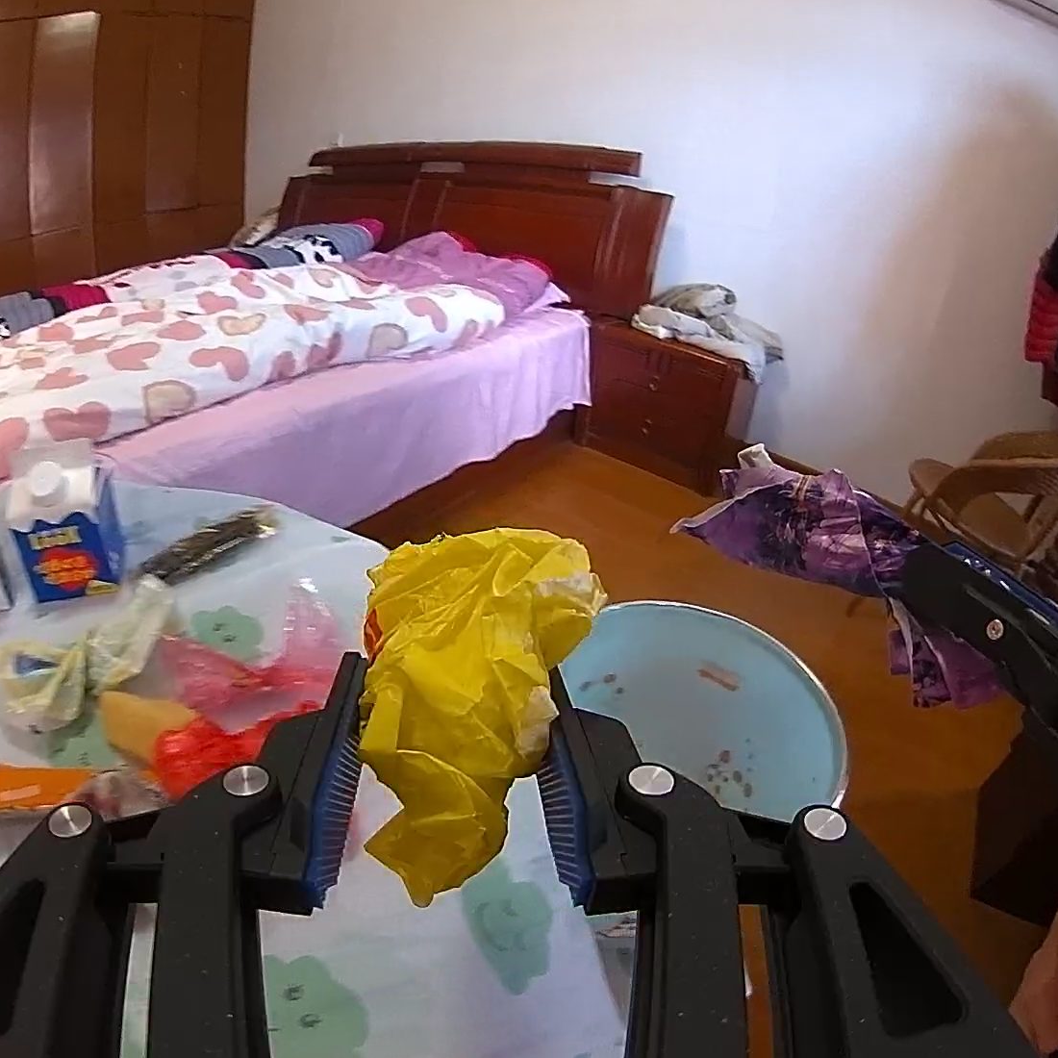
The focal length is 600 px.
> What's the actual width across the yellow bag at <469, 622> (m)? Tell me briefly.
Around 0.03 meters across.
> Could you check which is nearer to the camera, the nightstand at <672, 410> or the yellow bag at <469, 622>? Tell me briefly.
Closer: the yellow bag
